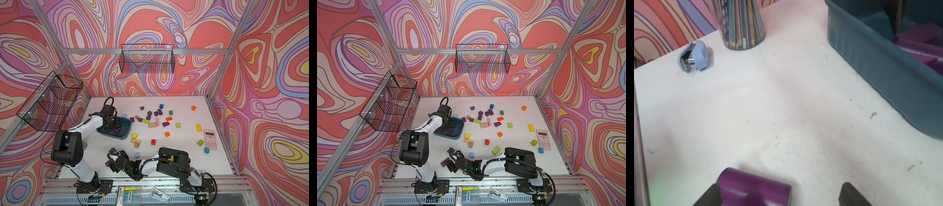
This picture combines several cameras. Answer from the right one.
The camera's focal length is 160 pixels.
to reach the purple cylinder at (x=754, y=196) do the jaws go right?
no
